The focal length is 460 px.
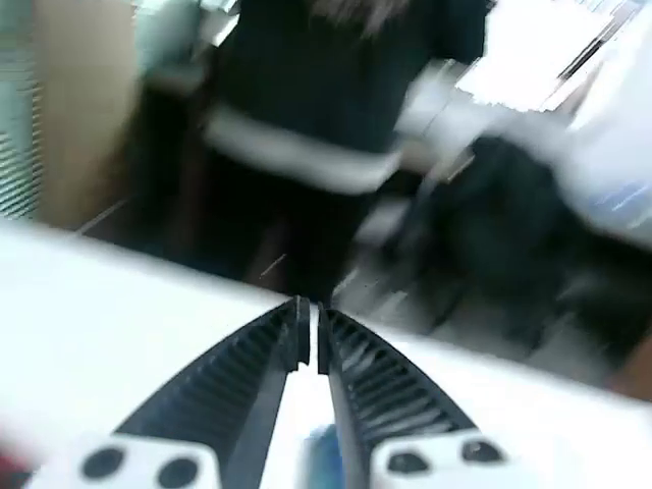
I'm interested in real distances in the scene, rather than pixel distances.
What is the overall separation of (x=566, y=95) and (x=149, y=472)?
219.3cm

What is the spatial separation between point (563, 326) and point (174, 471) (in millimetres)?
2260

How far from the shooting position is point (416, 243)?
80.87 inches

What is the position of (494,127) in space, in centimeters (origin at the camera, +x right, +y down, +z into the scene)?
(68.1, -50.2, 197.7)

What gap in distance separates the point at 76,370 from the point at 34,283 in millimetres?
133

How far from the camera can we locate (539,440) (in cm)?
50.7

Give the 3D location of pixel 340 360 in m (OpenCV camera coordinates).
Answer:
(0.001, 0.028, 0.111)

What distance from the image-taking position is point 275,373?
11.2 centimetres

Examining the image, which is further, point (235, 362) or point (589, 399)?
point (589, 399)

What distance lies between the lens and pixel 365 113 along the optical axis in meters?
0.858

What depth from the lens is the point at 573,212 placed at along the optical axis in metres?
1.731

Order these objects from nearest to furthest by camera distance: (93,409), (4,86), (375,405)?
1. (375,405)
2. (93,409)
3. (4,86)

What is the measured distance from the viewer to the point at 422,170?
1.890 metres

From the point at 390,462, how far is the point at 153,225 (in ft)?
7.073

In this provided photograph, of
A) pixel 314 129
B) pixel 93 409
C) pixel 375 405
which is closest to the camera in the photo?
pixel 375 405

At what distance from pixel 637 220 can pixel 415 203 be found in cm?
89.7

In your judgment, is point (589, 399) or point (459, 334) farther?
point (459, 334)

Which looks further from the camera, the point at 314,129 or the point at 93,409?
the point at 314,129

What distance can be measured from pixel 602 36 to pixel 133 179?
6.462 feet

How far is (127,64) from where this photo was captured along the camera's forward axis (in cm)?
165.3

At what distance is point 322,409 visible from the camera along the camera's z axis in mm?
456

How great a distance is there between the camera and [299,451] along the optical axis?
408mm

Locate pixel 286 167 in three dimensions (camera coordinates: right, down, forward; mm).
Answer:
(-99, -156, 924)
